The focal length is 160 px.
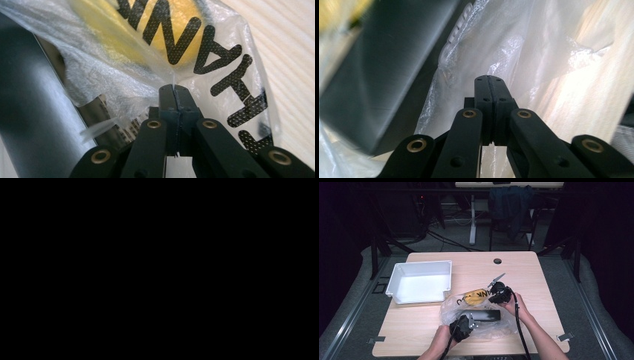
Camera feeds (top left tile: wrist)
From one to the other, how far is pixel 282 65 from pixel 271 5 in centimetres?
6.4

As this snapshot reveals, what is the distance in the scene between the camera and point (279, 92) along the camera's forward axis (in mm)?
150

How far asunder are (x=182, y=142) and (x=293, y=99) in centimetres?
13.1

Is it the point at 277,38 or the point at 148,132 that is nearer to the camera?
the point at 148,132

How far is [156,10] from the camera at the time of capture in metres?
0.162

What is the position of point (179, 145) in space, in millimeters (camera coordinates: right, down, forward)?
(11, 28, 81)

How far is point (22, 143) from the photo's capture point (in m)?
0.149

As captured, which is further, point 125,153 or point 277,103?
point 277,103

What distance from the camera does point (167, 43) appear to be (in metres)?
0.163

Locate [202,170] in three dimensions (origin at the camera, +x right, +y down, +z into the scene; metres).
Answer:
(0.018, 0.034, 0.067)

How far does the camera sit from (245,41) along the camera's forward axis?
158 millimetres

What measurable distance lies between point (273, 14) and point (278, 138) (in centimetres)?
12.1

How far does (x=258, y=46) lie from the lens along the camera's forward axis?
0.159 meters

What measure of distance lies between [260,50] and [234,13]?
0.046 meters

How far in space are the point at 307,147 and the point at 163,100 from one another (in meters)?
0.141

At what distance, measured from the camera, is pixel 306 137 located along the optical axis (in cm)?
14.1

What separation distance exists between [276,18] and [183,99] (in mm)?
150

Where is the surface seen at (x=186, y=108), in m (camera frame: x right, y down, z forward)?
(0.014, 0.010, 0.081)

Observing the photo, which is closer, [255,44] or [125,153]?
[125,153]

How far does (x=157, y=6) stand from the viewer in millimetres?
162

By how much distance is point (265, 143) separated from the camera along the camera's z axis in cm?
13.3

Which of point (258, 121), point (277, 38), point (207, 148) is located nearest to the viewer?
point (207, 148)

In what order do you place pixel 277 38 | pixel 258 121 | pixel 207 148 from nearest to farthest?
pixel 207 148, pixel 258 121, pixel 277 38
